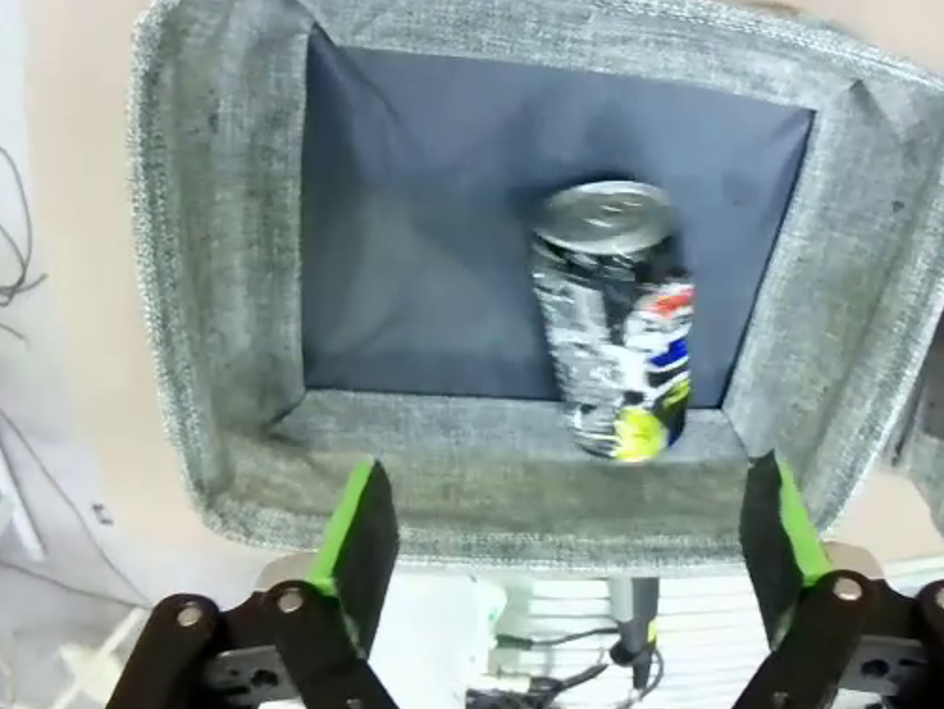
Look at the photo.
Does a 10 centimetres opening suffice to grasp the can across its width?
Yes
